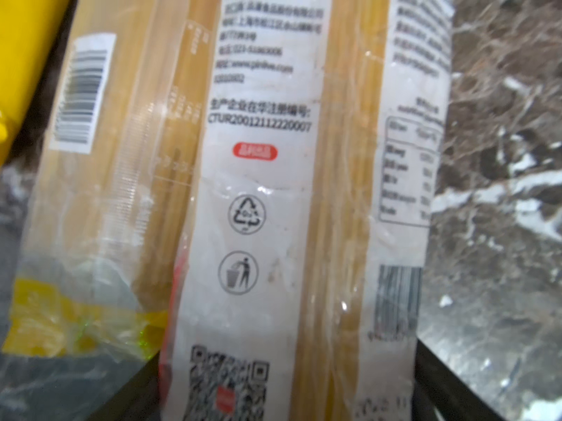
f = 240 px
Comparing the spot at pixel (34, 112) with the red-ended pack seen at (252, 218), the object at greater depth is the spot at pixel (34, 112).
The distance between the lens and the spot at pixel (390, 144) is 6.5 centimeters.
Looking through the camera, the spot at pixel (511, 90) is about 9.7 centimeters away.
